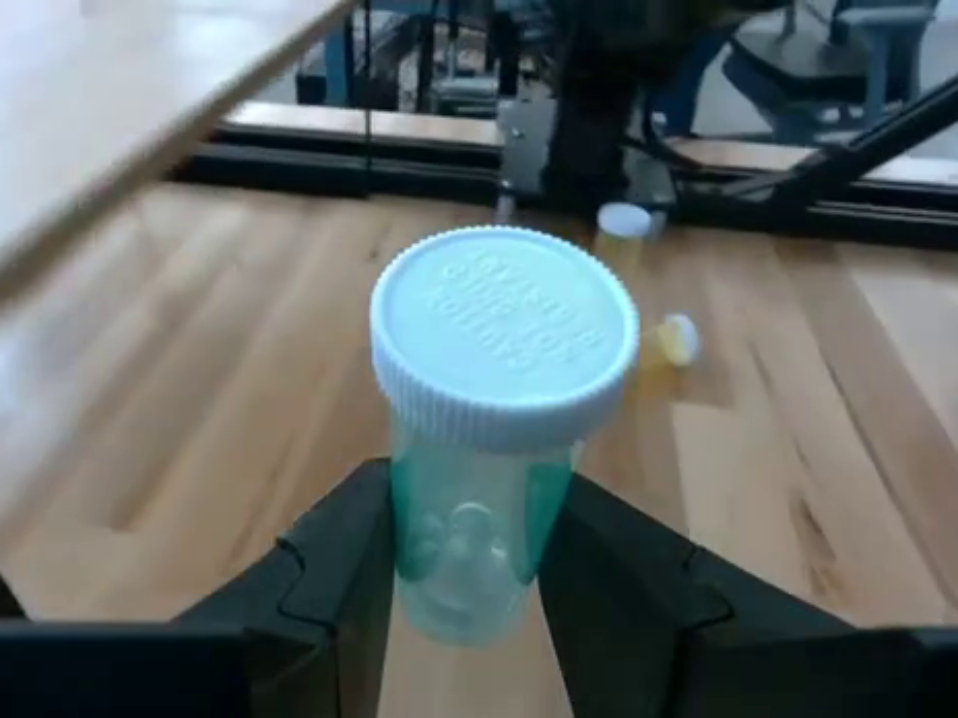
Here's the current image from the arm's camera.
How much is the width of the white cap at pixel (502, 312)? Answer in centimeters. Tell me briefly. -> Maybe 2.7cm.
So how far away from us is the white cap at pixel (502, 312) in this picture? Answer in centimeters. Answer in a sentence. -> I'd estimate 7.0cm.
